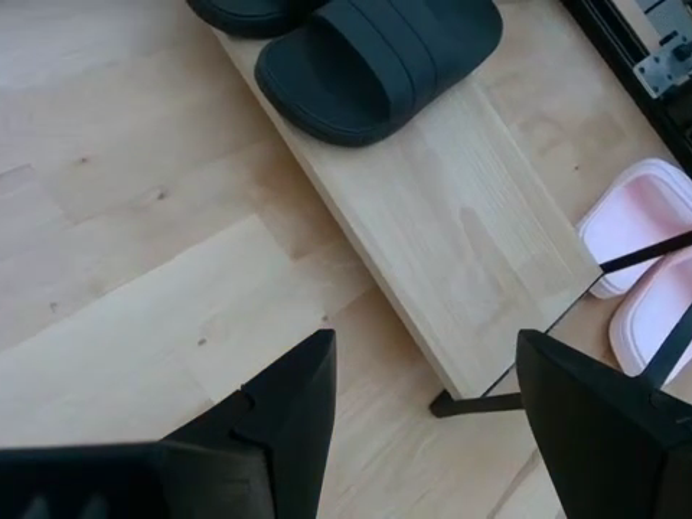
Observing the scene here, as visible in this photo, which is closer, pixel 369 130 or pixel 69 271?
pixel 69 271

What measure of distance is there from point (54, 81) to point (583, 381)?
372 millimetres

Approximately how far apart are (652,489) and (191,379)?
28.0 centimetres

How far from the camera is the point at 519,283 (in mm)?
354

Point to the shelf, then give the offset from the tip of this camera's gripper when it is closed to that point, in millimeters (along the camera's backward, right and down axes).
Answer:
(469, 247), offset (-237, 74, -30)

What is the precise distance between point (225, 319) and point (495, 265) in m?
0.200

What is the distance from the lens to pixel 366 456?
322mm

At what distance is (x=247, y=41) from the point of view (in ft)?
1.100

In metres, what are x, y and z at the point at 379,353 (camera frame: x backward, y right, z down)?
(-0.351, 0.026, 0.071)

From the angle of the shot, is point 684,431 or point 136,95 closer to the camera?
point 684,431

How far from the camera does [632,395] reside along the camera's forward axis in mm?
69

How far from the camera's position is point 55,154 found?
0.313 metres

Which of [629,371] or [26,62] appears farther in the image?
[629,371]

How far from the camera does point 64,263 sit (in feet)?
0.967

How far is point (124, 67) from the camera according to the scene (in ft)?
1.149

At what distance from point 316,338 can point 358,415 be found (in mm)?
248

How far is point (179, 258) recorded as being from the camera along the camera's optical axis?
32.0 centimetres

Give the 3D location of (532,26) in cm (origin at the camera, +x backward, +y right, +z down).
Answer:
(-56.9, 23.5, -29.3)
